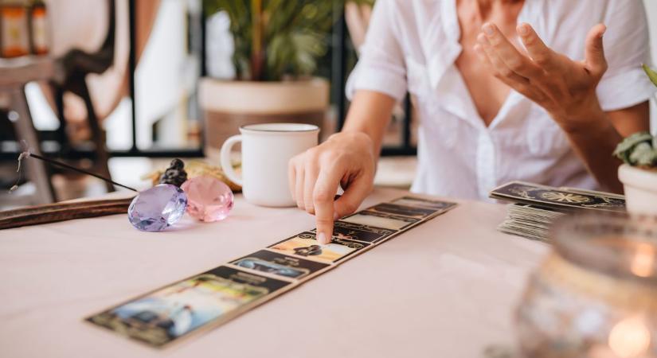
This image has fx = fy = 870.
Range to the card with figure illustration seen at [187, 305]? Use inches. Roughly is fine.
around 24in

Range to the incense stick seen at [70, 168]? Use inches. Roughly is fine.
around 33in

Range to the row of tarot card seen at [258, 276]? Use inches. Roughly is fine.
around 26in

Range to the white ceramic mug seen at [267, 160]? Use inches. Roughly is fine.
around 35in

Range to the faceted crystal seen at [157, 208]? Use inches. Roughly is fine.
around 31in

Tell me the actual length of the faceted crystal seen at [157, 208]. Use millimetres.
around 56mm

